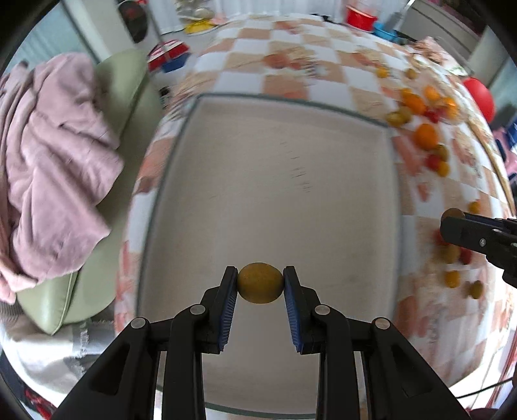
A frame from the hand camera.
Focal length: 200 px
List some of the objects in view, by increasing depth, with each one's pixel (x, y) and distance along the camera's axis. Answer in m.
white rectangular tray: [313, 189], 0.181 m
blue container: [177, 63], 1.001 m

